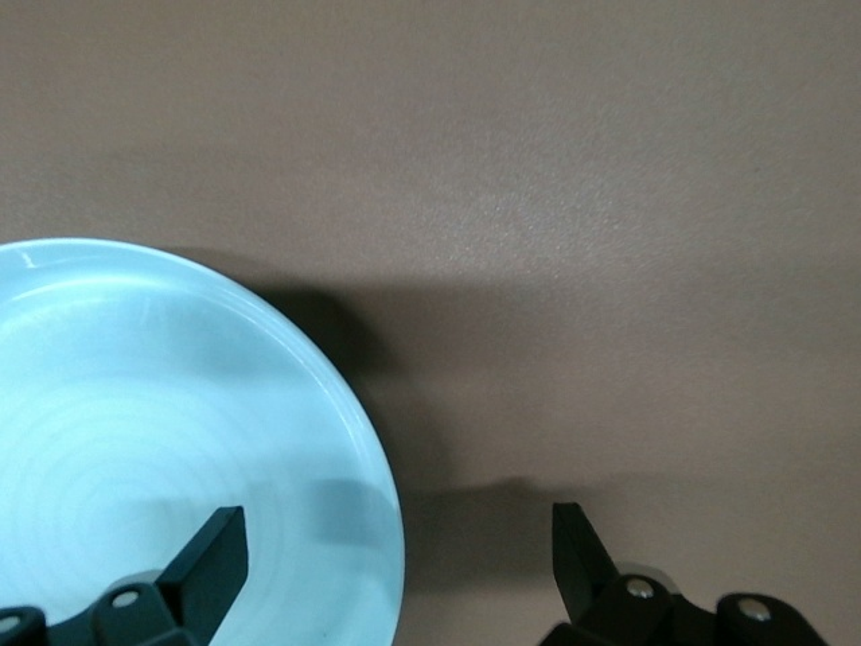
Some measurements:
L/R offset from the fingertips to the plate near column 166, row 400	left 7.4 centimeters
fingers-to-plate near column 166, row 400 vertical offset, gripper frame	up 3.5 centimeters
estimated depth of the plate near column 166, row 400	16.5 centimeters
